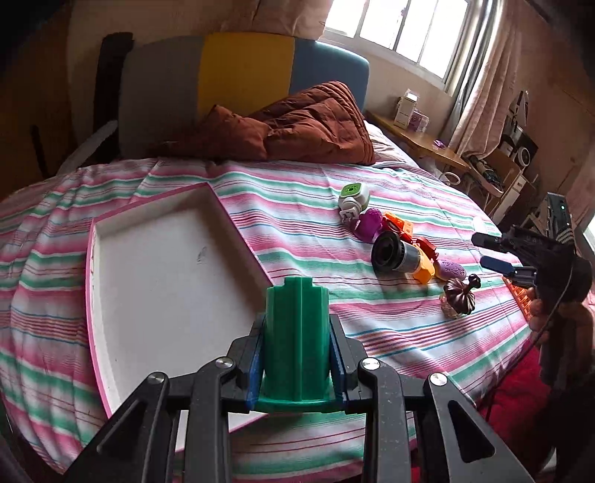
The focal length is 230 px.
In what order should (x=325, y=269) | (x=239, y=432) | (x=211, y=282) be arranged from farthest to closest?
1. (x=325, y=269)
2. (x=211, y=282)
3. (x=239, y=432)

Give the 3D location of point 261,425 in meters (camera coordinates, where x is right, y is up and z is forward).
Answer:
(-0.029, -0.141, 0.156)

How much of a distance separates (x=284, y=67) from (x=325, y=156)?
23.48 inches

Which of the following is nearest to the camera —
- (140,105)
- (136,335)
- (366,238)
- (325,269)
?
(136,335)

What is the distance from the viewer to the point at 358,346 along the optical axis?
0.09 meters

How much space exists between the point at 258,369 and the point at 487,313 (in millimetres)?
424

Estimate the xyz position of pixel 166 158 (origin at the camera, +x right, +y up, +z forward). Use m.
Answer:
(-0.269, 0.211, 0.388)

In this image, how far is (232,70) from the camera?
641 millimetres

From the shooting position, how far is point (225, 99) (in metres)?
0.72

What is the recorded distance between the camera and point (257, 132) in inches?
15.89

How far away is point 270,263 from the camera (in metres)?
0.26

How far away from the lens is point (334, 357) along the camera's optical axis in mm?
86

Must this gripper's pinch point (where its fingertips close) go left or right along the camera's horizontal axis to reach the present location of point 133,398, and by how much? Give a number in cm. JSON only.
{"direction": "left", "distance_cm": 5.1}

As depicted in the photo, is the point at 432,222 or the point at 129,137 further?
the point at 129,137

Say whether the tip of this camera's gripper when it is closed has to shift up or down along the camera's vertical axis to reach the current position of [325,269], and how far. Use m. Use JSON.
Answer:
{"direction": "up", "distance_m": 0.022}

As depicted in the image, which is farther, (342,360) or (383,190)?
(383,190)

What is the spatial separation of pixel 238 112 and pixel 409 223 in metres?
0.81

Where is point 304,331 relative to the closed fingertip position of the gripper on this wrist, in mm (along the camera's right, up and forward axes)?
(4, 6, -40)

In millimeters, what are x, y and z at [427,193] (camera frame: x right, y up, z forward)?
(365, 183, 537)

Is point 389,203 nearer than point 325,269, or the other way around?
point 325,269

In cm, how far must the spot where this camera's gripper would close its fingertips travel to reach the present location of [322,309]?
4.0

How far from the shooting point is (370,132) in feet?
2.19

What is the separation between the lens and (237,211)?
1.036ft

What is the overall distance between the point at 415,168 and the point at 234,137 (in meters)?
0.56

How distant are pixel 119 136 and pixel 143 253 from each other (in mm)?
896

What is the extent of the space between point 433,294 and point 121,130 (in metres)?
1.20

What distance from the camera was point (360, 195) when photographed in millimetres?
346
